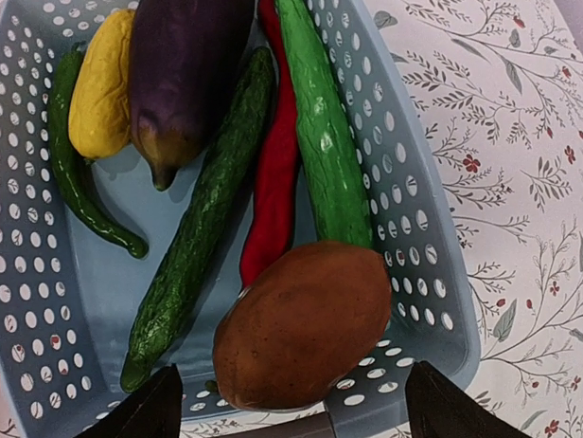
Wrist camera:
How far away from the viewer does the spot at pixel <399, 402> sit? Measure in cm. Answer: 10.3 cm
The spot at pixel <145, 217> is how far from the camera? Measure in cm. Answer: 18.7 cm
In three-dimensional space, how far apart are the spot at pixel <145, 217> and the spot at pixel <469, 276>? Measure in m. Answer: 0.216 m
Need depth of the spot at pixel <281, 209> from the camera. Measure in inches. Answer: 6.9 in
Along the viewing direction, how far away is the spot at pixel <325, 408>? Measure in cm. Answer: 11.6 cm
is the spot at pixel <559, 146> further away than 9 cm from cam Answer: Yes
